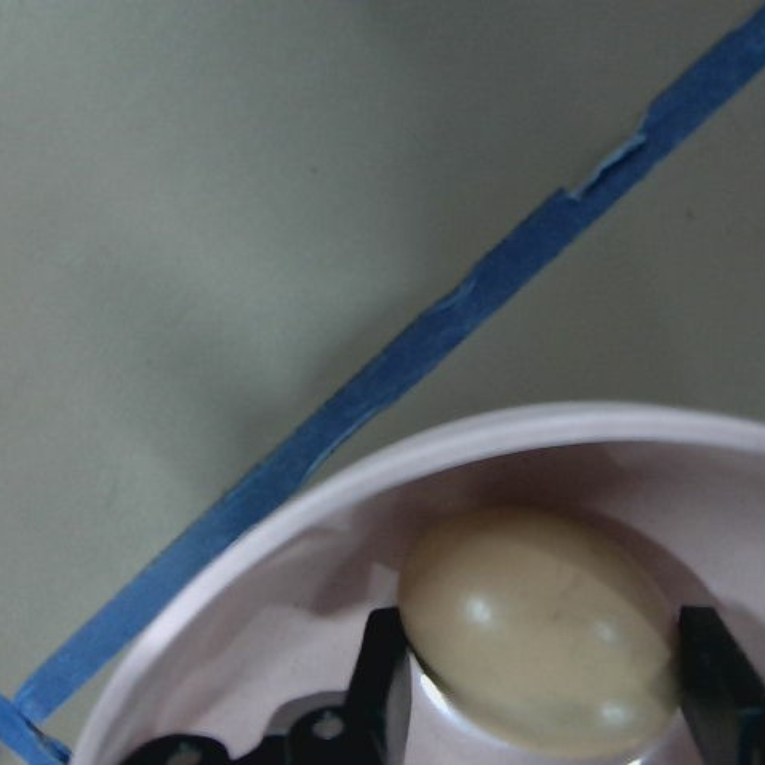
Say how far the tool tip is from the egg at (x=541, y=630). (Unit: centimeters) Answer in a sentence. From the fingertips, the distance to the egg at (x=541, y=630) comes to 3.4 centimeters.
